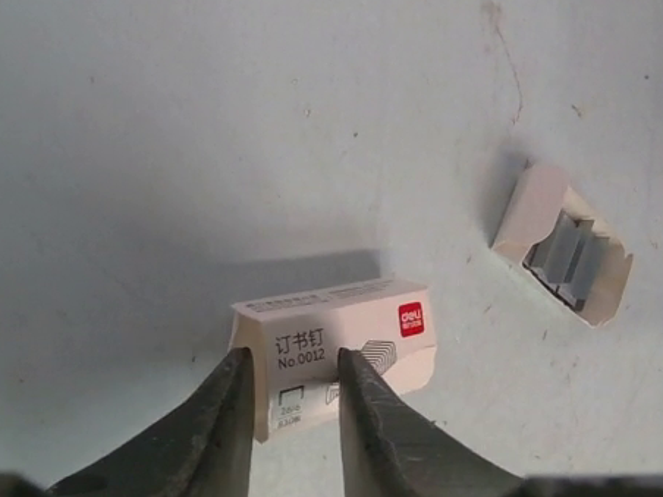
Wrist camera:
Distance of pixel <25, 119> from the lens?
approx. 12.4 cm
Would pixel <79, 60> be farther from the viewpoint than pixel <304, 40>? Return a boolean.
false
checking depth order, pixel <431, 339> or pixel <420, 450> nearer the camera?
pixel <420, 450>
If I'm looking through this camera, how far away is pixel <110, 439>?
approx. 13.6 cm
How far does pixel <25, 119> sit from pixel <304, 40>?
approx. 7.3 cm
